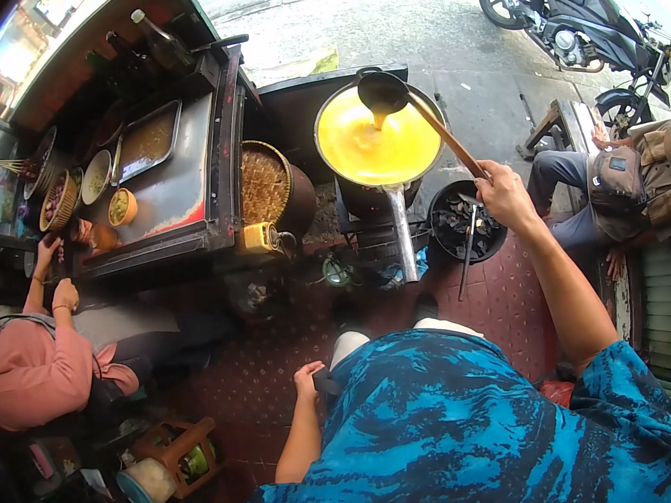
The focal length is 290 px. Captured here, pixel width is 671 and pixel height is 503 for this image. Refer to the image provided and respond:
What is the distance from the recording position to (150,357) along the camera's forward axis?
2.268 feet

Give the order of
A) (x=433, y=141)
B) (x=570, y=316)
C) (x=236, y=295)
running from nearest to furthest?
(x=570, y=316) < (x=433, y=141) < (x=236, y=295)

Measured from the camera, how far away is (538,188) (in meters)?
1.051

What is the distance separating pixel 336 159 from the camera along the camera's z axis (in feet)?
2.233

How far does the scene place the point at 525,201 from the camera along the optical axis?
33.0cm

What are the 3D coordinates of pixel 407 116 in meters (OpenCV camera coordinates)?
(0.179, -0.361, 0.691)

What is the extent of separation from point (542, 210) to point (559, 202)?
211 mm

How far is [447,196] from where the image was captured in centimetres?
102.0

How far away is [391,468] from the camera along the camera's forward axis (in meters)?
0.186

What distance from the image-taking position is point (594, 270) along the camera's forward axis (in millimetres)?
816

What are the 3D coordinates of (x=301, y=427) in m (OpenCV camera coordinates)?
(-0.079, 0.338, 0.487)

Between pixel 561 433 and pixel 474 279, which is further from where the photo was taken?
pixel 474 279

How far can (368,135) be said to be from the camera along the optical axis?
67.9 cm

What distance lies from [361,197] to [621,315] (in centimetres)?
122.3

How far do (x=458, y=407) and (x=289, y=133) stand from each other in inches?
46.90

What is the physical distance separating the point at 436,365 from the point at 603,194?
3.232 feet

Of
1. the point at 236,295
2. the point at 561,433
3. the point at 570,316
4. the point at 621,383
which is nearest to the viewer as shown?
the point at 561,433

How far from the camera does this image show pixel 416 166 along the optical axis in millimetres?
661

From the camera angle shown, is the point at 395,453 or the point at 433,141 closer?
the point at 395,453

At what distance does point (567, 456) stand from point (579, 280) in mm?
256

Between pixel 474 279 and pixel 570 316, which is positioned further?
pixel 474 279

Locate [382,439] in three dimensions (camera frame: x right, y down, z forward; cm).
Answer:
(3.8, 17.7, 22.9)

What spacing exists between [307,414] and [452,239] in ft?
2.505
